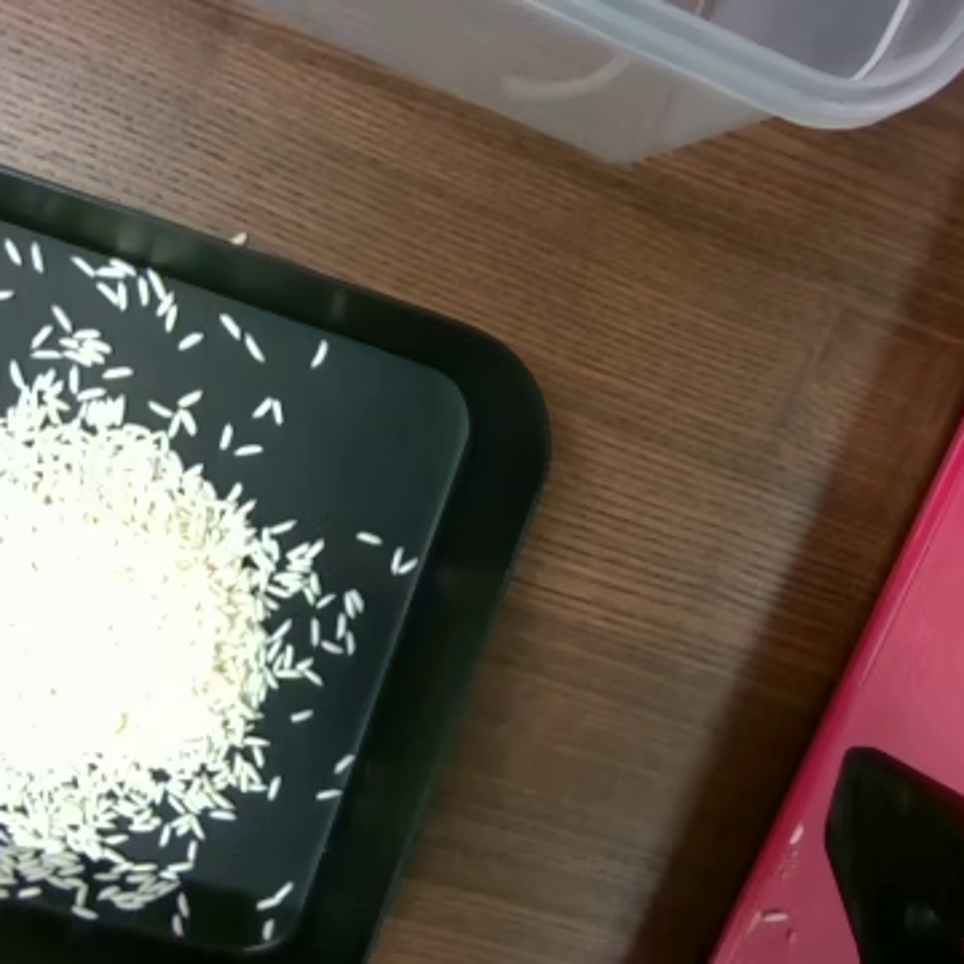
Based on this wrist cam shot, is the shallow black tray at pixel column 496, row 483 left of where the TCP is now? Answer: No.
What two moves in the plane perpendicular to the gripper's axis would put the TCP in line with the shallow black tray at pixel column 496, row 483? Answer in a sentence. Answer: Move the gripper 2.0 cm right and 2.2 cm down.
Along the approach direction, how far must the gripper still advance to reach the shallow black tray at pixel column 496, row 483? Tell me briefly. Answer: Around 12.2 cm to go.
